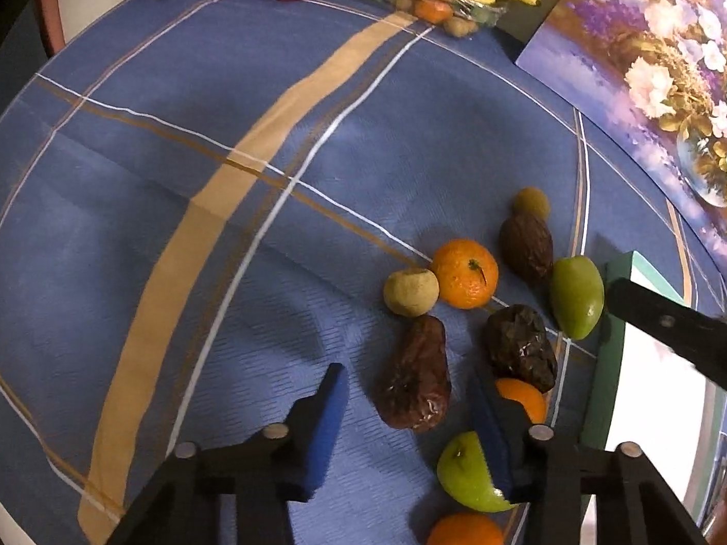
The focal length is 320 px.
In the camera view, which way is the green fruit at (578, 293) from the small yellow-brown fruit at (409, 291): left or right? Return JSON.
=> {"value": "right"}
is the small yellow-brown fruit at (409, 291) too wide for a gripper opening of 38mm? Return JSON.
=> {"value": false}
